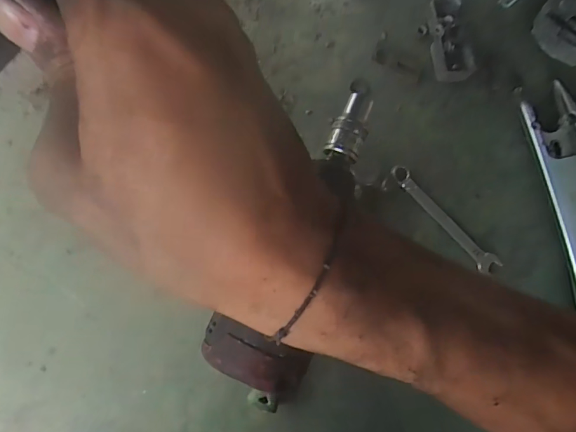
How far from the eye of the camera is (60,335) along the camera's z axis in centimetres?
42.9

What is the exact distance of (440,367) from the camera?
0.141 m

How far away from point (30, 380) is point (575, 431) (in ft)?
1.477

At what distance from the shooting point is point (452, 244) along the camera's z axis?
1.639 ft

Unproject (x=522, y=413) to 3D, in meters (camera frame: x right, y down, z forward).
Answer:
(0.082, 0.069, 0.153)

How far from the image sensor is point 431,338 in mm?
140

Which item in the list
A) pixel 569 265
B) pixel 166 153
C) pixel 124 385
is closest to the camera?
pixel 166 153

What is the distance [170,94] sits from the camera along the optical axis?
10.6cm

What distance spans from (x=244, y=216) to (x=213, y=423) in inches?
15.80

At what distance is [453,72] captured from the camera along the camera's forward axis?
50.1cm

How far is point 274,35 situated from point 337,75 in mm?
85

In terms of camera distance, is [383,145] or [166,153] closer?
[166,153]

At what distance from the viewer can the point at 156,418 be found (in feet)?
1.425

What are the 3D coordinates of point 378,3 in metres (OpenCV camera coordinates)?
(0.107, -0.250, 0.517)

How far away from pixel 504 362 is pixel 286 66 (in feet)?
1.377

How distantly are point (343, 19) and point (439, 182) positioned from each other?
0.221 metres

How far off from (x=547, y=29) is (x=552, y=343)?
494 millimetres

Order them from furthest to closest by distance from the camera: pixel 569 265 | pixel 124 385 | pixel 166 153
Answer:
pixel 569 265 → pixel 124 385 → pixel 166 153

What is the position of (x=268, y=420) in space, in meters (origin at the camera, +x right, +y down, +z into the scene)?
(-0.020, 0.217, 0.456)

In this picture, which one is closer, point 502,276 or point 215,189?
point 215,189

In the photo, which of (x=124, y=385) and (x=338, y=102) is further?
(x=338, y=102)

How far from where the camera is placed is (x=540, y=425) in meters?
0.155

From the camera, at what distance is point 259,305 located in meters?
0.130
